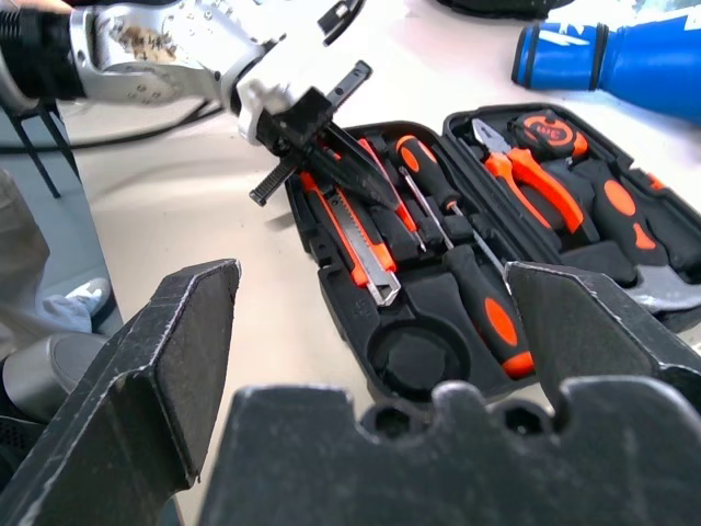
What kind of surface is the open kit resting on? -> It is resting on a pale, cream-coloured tabletop.
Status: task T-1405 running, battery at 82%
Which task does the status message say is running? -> T-1405
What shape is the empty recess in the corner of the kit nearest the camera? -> Round
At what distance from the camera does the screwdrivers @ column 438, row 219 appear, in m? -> 0.313 m.
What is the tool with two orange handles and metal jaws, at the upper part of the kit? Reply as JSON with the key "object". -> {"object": "pliers"}
